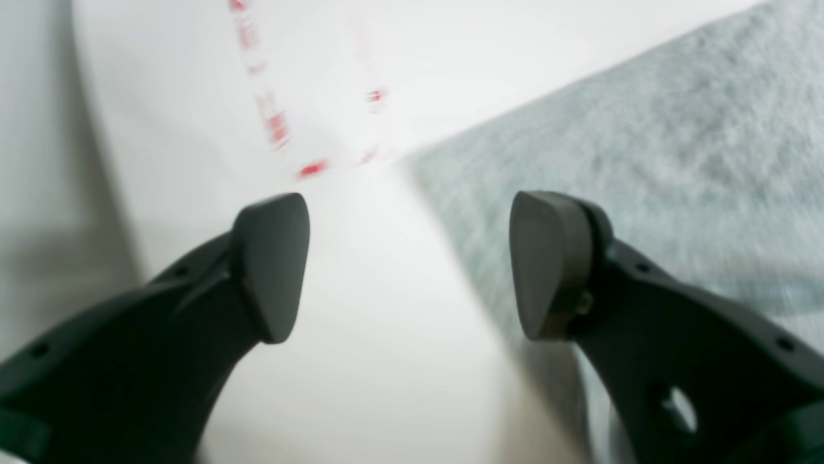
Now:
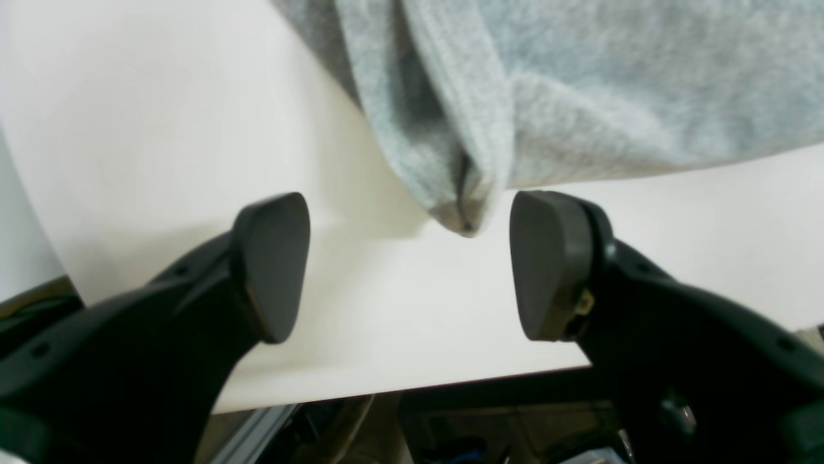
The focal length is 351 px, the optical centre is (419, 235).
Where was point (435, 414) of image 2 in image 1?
out of view
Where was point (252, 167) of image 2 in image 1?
[426, 438]
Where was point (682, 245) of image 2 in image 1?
out of view
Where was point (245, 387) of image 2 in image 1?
out of view
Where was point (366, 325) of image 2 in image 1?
out of view
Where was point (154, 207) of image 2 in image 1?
[306, 445]
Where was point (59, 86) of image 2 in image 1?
hidden
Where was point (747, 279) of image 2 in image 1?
out of view
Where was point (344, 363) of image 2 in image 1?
out of view
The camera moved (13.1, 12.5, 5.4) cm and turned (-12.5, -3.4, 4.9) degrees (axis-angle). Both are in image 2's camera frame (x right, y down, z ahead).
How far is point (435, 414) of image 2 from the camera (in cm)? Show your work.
Same point in image 1: out of view, so can't triangulate
Depth ≈ 59.4 cm
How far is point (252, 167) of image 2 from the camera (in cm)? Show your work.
Same point in image 1: (426, 438)
Lens distortion: small
With the camera's turn undone = (426, 438) rotated by (12.5, 3.4, -4.9) degrees = (458, 345)
Parallax in x = 458 - 252 = 206 px
Pixels from centre = 458 - 419 = 39 px
Depth = (focal length · move right - pixels from centre · move ahead) / parallax = (351 · 13.1 - 39 · 5.4) / 206 = (4598.1 - 210.6) / 206 = 4387.5 / 206 = 21.3 cm
